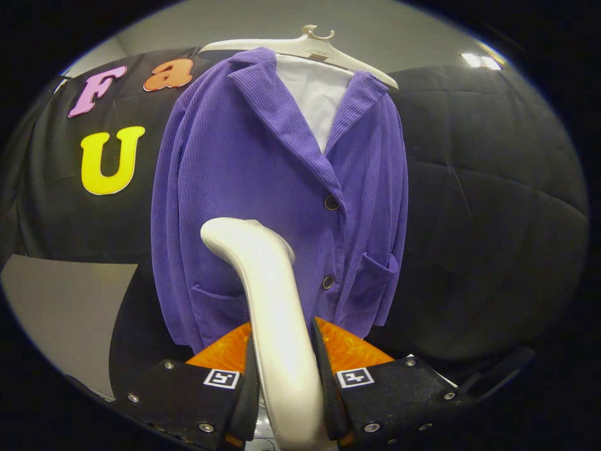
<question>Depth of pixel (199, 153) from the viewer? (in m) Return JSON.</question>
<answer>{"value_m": 0.198}</answer>
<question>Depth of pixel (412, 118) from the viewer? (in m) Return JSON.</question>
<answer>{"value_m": 0.647}</answer>
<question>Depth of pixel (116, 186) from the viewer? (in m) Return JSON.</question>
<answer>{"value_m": 0.564}</answer>
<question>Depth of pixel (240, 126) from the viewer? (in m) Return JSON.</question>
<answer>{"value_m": 0.204}</answer>
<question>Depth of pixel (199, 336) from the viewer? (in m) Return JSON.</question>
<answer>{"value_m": 0.264}</answer>
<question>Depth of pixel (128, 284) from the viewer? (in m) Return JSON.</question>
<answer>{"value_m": 0.230}</answer>
